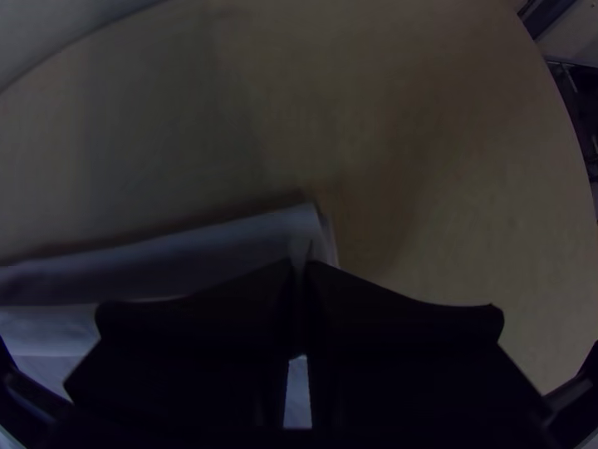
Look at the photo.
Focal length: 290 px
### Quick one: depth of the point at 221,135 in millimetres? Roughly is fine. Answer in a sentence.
The estimated depth of the point at 221,135 from the camera is 160 mm.

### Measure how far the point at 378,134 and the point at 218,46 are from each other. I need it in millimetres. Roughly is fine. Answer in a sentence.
Measured point to point, the point at 378,134 and the point at 218,46 are 125 mm apart.

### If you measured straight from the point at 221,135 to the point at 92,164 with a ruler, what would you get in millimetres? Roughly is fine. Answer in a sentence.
In the real scene, the point at 221,135 and the point at 92,164 are separated by 97 mm, point to point.

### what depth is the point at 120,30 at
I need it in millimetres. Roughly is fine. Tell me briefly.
The point at 120,30 sits 162 mm from the camera.

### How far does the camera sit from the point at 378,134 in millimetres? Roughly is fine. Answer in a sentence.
The camera sees the point at 378,134 at a depth of 164 mm.

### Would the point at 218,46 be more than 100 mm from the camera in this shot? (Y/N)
Y

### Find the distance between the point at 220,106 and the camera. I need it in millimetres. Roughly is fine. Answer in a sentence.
Relative to the camera, the point at 220,106 sits at a depth of 161 mm.

